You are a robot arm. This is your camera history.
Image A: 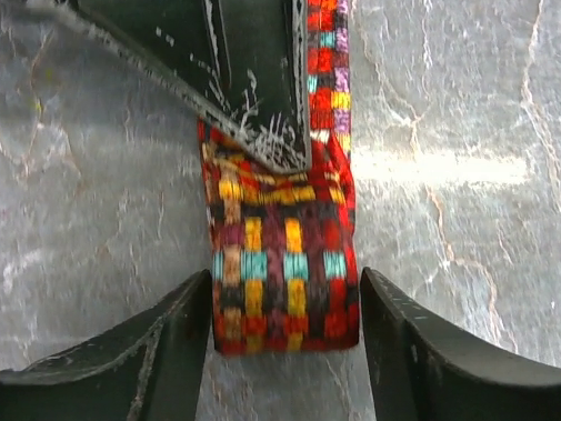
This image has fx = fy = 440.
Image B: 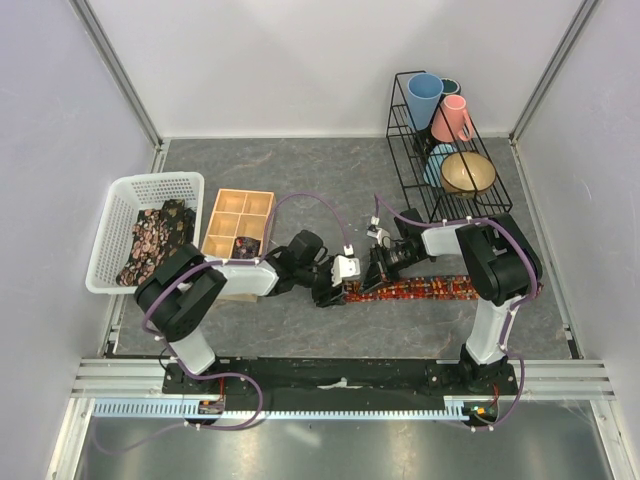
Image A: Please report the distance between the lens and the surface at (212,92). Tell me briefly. That's 12.7 cm.
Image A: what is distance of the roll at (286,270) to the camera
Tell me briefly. That's 13.1 cm.
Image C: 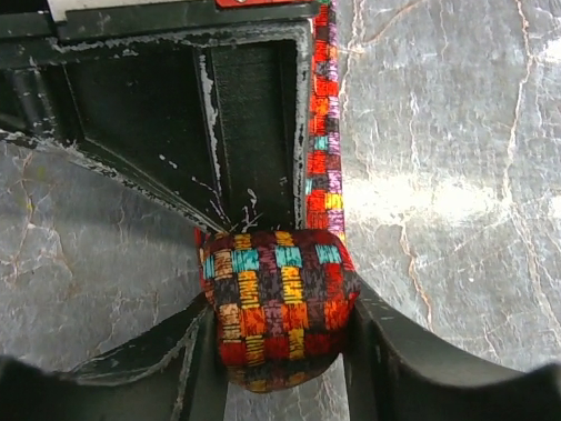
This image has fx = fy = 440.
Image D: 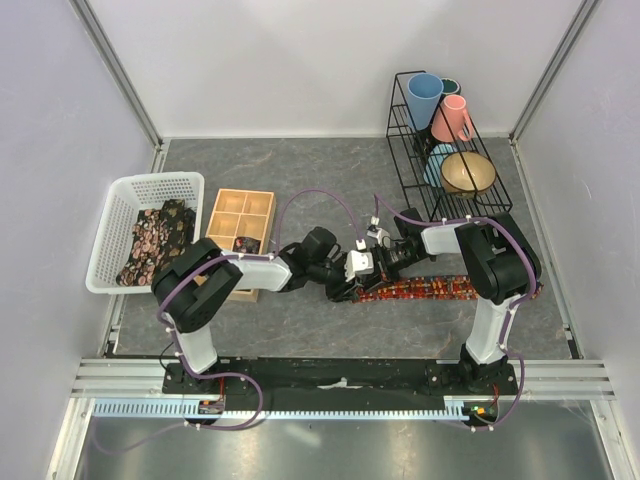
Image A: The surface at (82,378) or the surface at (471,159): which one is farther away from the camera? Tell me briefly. Probably the surface at (471,159).
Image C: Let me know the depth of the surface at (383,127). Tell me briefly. Maybe 16.9 cm.
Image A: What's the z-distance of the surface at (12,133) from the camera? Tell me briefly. 15.8 cm or so.
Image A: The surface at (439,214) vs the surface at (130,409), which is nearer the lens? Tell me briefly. Closer: the surface at (130,409)
